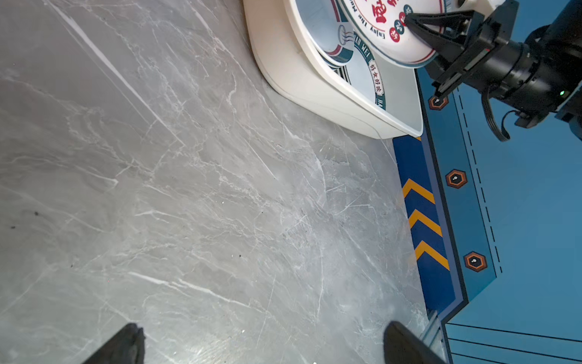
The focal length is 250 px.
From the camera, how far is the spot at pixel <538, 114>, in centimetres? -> approximately 36.0 cm
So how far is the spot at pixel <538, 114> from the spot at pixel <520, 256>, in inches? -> approximately 16.3 in
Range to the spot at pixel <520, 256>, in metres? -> approximately 0.629 m
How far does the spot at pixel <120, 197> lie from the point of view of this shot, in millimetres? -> approximately 184 mm
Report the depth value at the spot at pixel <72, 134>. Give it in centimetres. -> approximately 16.8 cm
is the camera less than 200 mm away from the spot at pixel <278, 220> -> no
